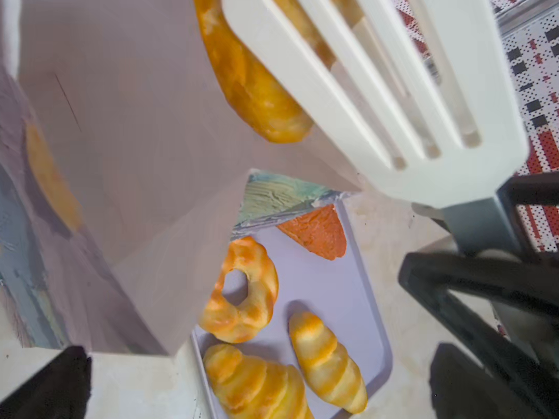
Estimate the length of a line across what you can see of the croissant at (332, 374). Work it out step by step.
True span ≈ 12.9 cm
Opposite edges: (293, 315), (358, 412)
Span in the image = sqrt((358 - 293)^2 + (412 - 315)^2) = 117 px
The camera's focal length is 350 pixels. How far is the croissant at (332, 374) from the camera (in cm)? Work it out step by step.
Depth = focal length * true span / span in the image = 350 * 12.9 / 117 = 38.6 cm
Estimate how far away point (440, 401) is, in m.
0.089
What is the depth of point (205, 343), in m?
0.356
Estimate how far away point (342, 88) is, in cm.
9.5
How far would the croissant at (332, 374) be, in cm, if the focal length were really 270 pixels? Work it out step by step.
Depth = focal length * true span / span in the image = 270 * 12.9 / 117 = 29.8 cm
